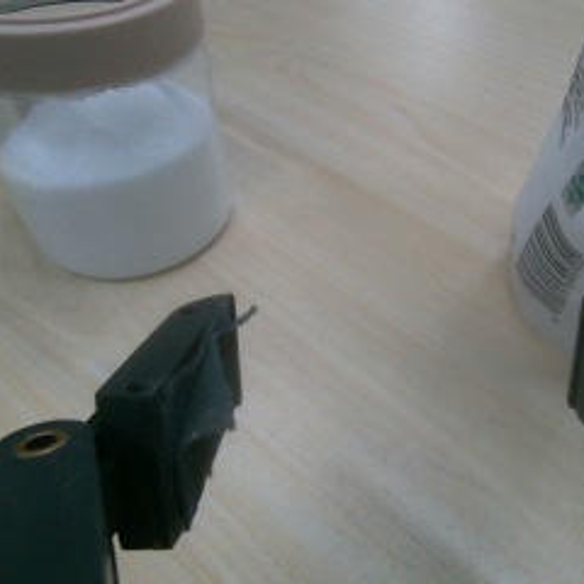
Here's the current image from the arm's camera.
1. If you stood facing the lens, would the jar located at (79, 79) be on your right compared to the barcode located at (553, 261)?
yes
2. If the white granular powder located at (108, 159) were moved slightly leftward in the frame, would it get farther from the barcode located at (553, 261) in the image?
yes
